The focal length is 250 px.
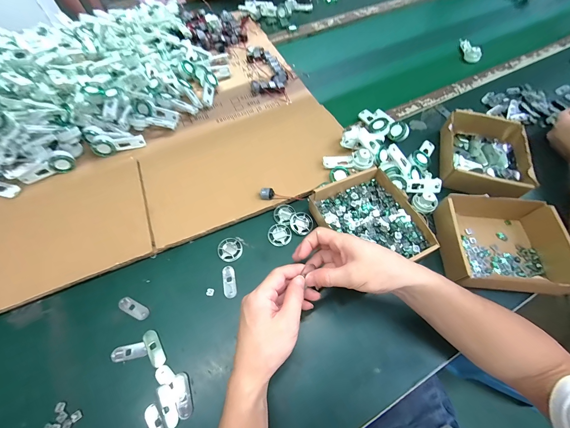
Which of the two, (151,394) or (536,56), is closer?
(151,394)

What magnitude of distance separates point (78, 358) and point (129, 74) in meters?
0.58

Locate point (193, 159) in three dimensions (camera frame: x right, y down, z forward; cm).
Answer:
(-18.6, -11.0, 51.3)

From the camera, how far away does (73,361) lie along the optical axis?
34.5 centimetres

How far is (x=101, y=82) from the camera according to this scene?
56.1 cm

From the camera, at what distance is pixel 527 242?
428mm

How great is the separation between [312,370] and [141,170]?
1.506 feet

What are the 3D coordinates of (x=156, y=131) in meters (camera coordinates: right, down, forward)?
(-0.279, -0.178, 0.550)

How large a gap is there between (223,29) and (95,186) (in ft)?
1.77

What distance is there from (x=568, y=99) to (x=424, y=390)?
726mm

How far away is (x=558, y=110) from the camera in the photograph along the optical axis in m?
0.57

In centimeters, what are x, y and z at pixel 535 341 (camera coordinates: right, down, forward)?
(30.4, 15.4, 30.7)

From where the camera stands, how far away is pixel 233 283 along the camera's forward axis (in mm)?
400

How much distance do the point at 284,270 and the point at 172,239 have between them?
0.21 metres

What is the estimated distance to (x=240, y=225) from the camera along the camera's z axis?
44.2 centimetres

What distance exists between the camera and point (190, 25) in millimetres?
685

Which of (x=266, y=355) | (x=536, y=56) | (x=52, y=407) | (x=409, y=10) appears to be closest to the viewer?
(x=266, y=355)

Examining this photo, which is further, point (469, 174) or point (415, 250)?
point (469, 174)

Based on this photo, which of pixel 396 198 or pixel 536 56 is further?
pixel 536 56

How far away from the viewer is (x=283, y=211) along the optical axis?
456mm

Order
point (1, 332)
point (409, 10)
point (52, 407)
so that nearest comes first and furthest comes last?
point (52, 407), point (1, 332), point (409, 10)

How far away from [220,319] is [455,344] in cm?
31.8

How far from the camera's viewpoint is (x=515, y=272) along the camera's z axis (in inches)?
16.01
